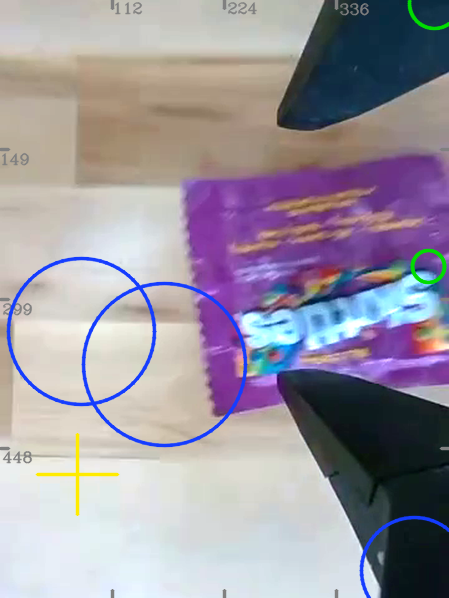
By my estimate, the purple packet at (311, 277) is 5 inches from the camera.
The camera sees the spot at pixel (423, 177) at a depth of 5 inches.
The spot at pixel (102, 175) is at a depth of 5 inches.
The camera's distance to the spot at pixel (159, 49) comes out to 5 inches.
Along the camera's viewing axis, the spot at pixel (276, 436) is 5 inches out.
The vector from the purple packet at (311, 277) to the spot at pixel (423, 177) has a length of 2 inches.
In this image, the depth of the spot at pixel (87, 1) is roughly 5 inches.
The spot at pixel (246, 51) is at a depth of 5 inches.
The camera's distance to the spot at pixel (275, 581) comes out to 5 inches.
